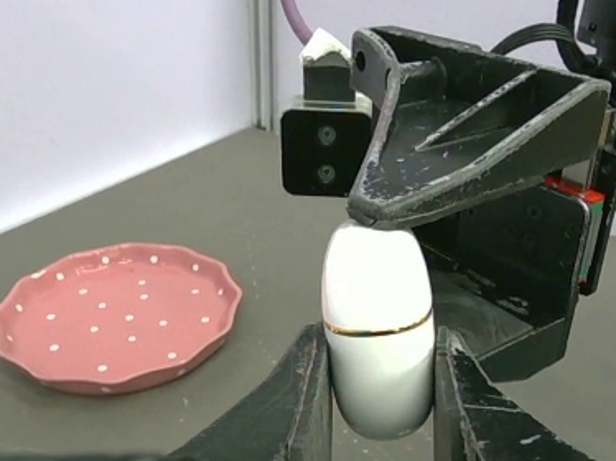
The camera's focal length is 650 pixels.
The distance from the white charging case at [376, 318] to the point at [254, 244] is 57.5cm.
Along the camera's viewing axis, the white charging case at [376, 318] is 12.1cm out.
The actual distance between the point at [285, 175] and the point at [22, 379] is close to 33.4cm.
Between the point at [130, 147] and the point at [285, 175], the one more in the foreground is the point at [285, 175].
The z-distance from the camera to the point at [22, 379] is 51.3cm.
